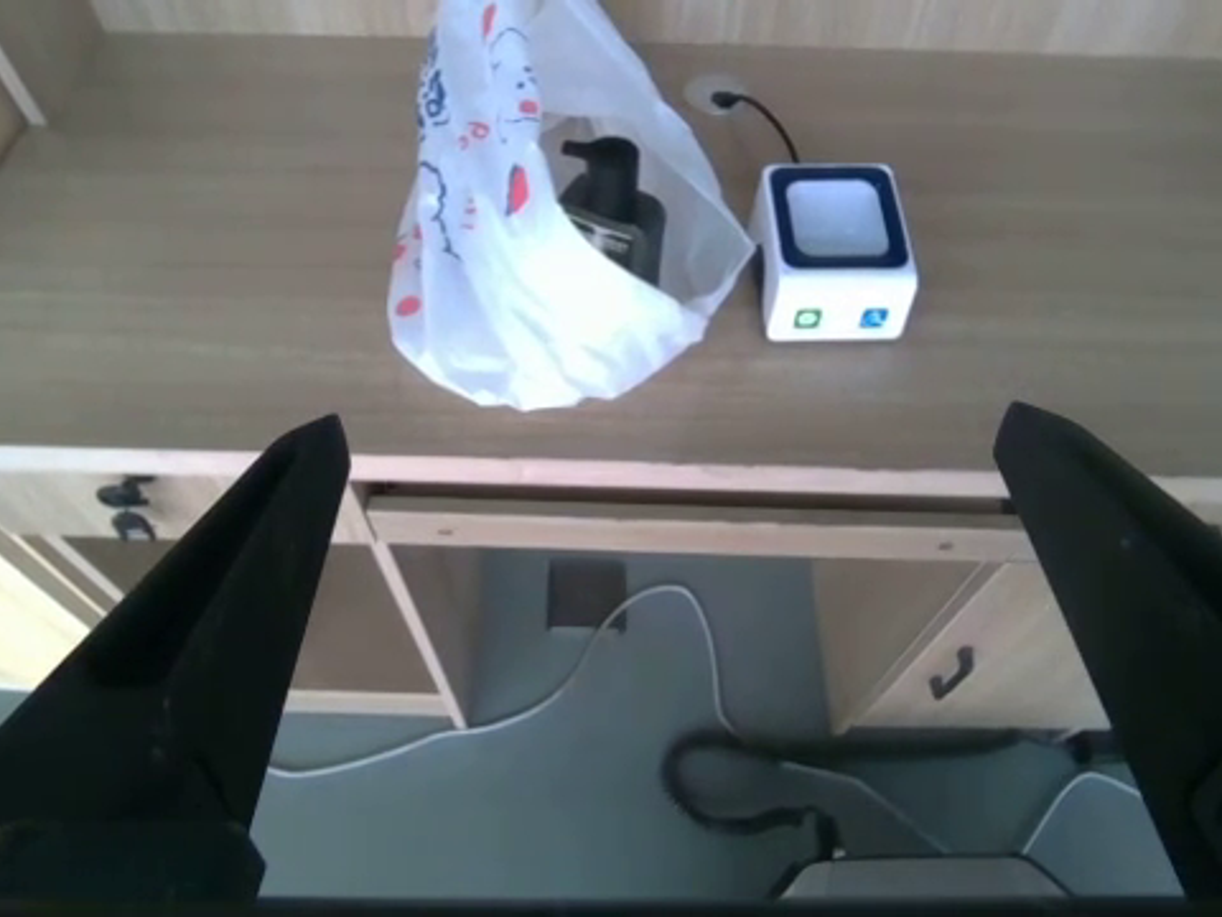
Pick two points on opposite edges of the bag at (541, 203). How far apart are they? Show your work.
True size ≈ 21.3 cm
Edge pixels: (414, 186), (742, 230)
Size in pixels = √((742 − 414)² + (230 − 186)²) = 331 px
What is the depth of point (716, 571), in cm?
125.8
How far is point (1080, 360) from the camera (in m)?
0.571
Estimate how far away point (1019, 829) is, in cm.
106.2
